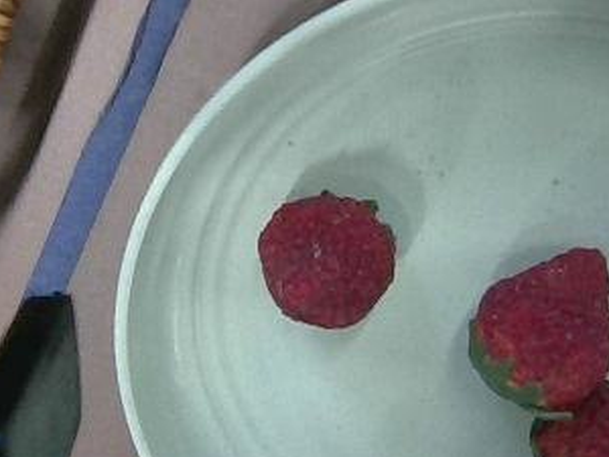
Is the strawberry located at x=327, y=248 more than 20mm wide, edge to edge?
Yep.
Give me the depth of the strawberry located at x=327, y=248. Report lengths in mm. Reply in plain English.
The z-distance from the camera to the strawberry located at x=327, y=248 is 206mm.
